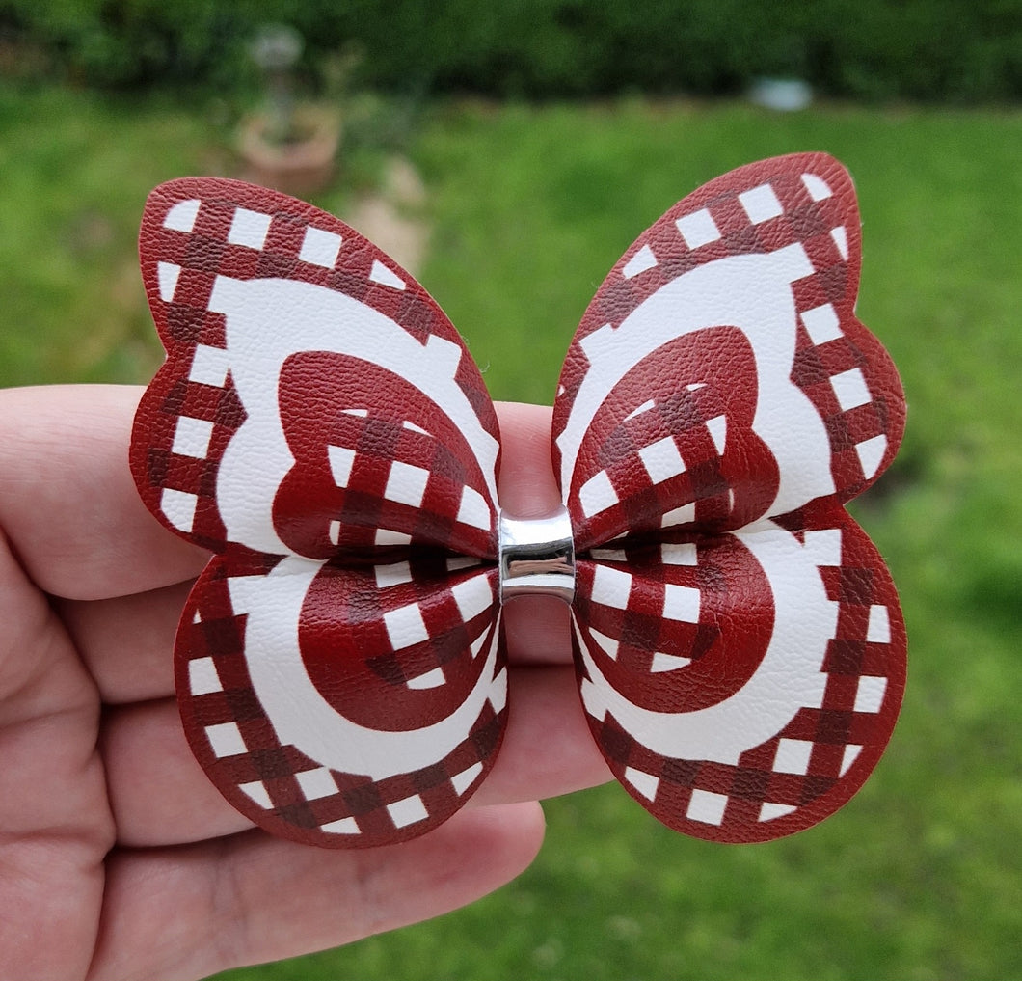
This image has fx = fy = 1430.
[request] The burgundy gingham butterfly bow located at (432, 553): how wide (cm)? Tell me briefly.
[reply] The burgundy gingham butterfly bow located at (432, 553): about 8.0 centimetres.
